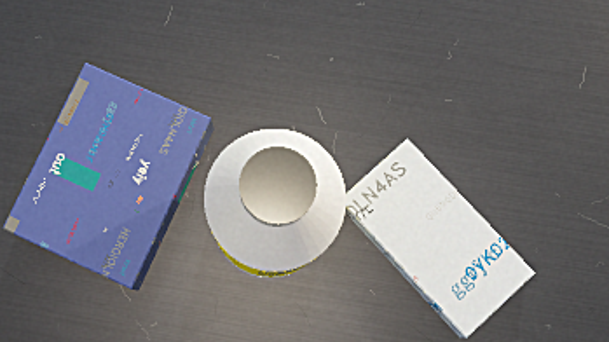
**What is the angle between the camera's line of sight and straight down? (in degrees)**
9

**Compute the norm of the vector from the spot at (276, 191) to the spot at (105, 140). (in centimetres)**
14.9

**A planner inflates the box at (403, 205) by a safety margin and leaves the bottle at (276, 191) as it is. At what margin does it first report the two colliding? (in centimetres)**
0.7

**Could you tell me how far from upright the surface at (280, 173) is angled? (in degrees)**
90

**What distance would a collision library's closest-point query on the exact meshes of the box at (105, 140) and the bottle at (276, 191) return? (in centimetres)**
1.8

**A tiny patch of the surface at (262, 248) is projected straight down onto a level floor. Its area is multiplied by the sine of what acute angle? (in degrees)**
31

